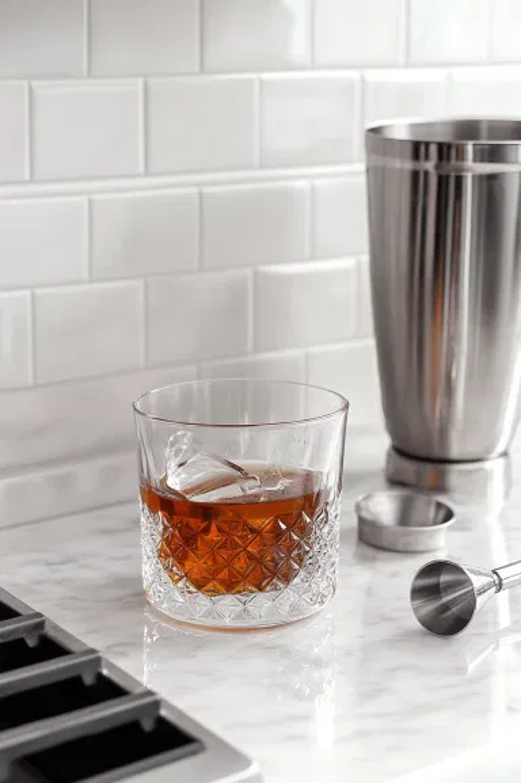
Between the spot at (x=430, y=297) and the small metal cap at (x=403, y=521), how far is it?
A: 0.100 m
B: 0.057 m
A
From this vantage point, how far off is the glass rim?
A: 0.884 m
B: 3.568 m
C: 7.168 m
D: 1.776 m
A
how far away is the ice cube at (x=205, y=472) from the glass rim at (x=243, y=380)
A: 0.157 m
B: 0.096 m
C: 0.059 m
B
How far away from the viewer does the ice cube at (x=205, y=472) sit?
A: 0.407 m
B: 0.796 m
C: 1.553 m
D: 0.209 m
B
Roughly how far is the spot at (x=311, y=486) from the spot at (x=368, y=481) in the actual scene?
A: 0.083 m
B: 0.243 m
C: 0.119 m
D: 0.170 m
D
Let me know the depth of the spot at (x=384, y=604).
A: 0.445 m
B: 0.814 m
B
